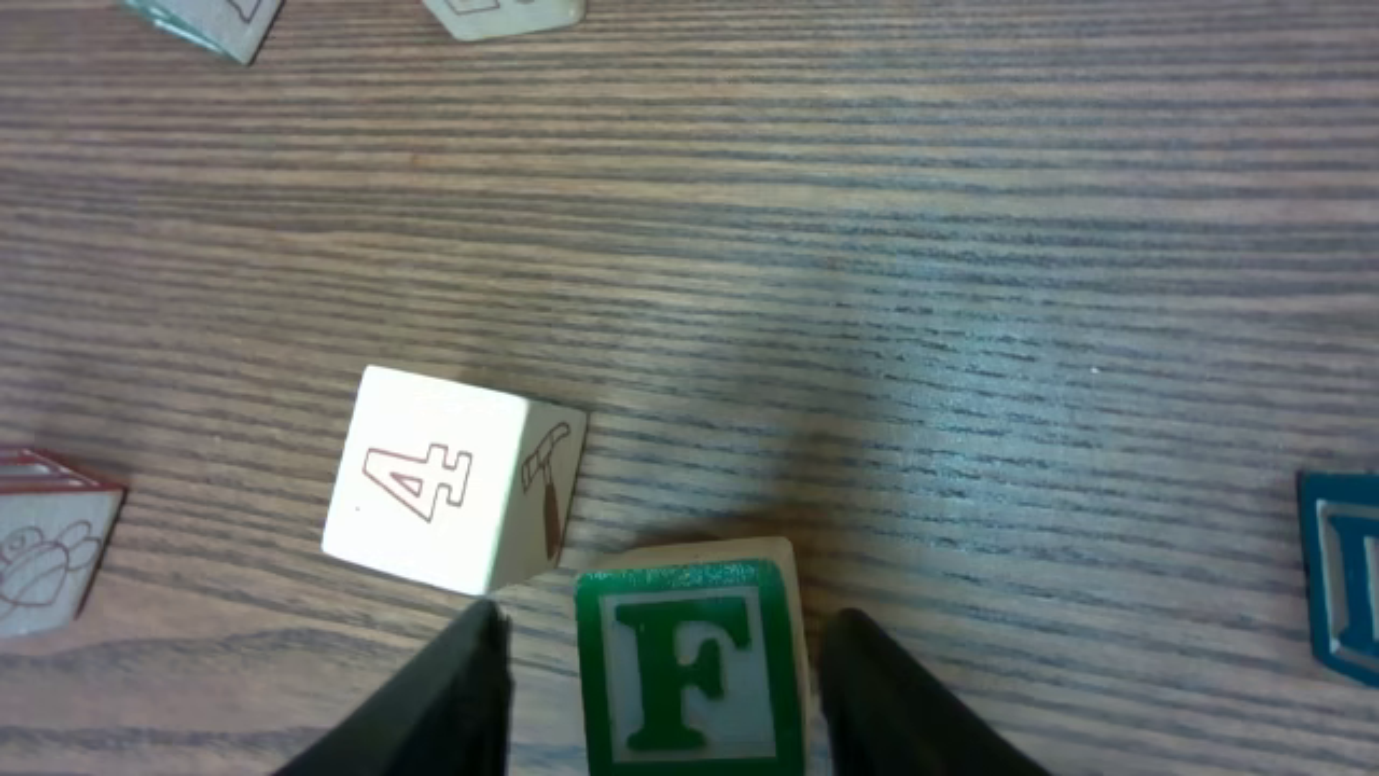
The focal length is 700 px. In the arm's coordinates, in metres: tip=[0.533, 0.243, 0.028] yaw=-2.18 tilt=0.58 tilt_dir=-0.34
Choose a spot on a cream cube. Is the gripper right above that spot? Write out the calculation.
Cream cube: at (453, 494)
Where the gripper would land: (683, 639)
Offset right in the picture ≈ -0.035 m
Offset up in the picture ≈ 0.019 m
Picture right, in the arm's axes = (cos(yaw), sin(yaw)) = (cos(-2.18), sin(-2.18)) = (-0.572, -0.820)
Picture up, in the arm's axes = (-sin(yaw), cos(yaw)) = (0.820, -0.572)
Move = offset right * picture right + offset up * picture up = -0.035 * (-0.572, -0.820) + 0.019 * (0.820, -0.572) = (0.036, 0.018) m
Target = tip + move = (0.533, 0.243) + (0.036, 0.018) = (0.569, 0.261) m
Distance to move = sqrt(0.036^2 + 0.018^2) = 0.040 m
Lined up (within 0.02 m)? 0.040 >= 0.02, so no
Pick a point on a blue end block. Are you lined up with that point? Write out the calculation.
Blue end block: at (1339, 496)
Where the gripper would land: (683, 639)
Offset right in the picture ≈ 0.095 m
Offset up in the picture ≈ 0.020 m
Picture right, in the arm's axes = (cos(yaw), sin(yaw)) = (cos(-2.18), sin(-2.18)) = (-0.572, -0.820)
Picture up, in the arm's axes = (-sin(yaw), cos(yaw)) = (0.820, -0.572)
Move = offset right * picture right + offset up * picture up = 0.095 * (-0.572, -0.820) + 0.020 * (0.820, -0.572) = (-0.038, -0.089) m
Target = tip + move = (0.533, 0.243) + (-0.038, -0.089) = (0.495, 0.154) m
Distance to move = sqrt((-0.038)^2 + (-0.089)^2) = 0.097 m
Lined up (within 0.02 m)? 0.097 >= 0.02, so no
